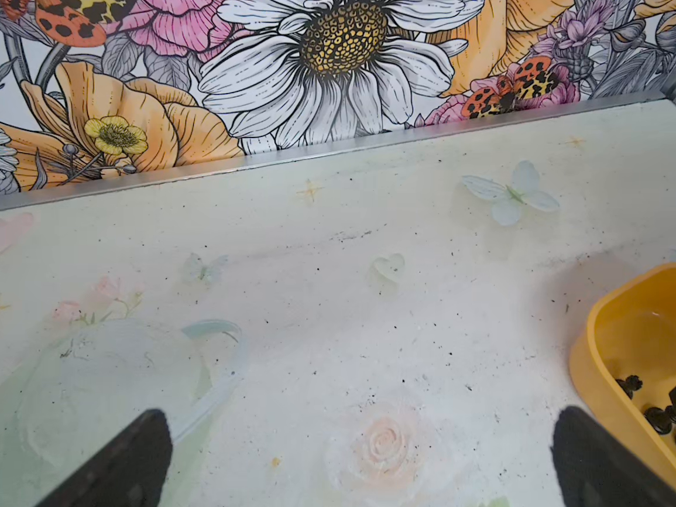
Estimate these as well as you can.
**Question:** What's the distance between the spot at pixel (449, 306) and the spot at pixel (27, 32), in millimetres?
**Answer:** Around 472 millimetres, point to point.

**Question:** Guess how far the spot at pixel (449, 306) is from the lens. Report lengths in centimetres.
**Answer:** Depth: 40.1 centimetres.

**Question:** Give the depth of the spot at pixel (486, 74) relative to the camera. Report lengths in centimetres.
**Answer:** Depth: 51.5 centimetres.

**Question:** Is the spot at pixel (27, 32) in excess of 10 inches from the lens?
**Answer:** yes

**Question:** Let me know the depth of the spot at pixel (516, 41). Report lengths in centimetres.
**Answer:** It's about 48.3 centimetres away.

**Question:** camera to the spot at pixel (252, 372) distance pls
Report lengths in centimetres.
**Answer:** It's about 37.3 centimetres away.

